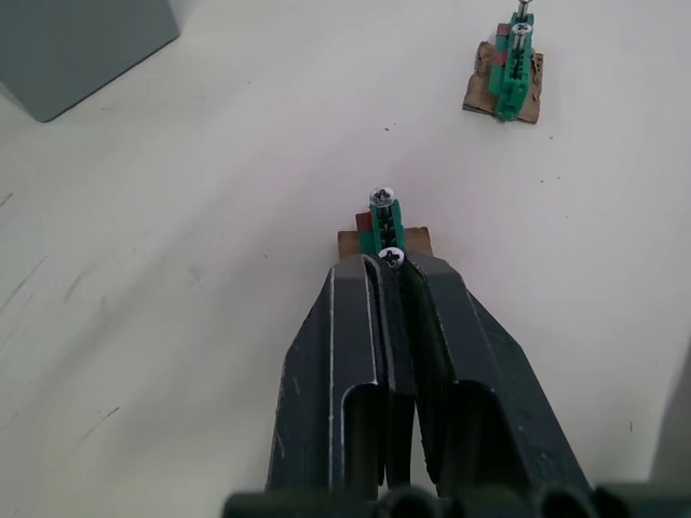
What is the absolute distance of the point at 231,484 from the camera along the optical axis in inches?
3.51

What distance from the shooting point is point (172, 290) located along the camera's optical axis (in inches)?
4.44

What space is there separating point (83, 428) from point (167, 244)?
5.0cm

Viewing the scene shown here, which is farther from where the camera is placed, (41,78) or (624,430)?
(41,78)

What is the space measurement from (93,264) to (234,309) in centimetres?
4.4

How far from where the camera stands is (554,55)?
0.526ft

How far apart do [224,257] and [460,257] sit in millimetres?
64

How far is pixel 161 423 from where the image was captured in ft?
0.313

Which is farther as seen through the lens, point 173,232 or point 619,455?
point 173,232

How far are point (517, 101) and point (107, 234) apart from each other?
0.442 ft

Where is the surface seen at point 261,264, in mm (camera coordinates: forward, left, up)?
(116, 23, -2)

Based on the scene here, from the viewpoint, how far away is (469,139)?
13.9 centimetres

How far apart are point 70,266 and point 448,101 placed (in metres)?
0.129

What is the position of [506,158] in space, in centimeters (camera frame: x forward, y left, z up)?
(13.5, -5.0, 3.1)

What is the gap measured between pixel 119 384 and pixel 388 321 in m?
0.070

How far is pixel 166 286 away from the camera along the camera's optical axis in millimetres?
114

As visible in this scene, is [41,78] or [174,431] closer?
[174,431]

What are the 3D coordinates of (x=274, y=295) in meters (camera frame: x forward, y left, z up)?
(0.111, 0.019, -0.010)

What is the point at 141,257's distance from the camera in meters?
0.118

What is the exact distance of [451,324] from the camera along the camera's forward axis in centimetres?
6.7

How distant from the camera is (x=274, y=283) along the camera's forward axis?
0.113 m
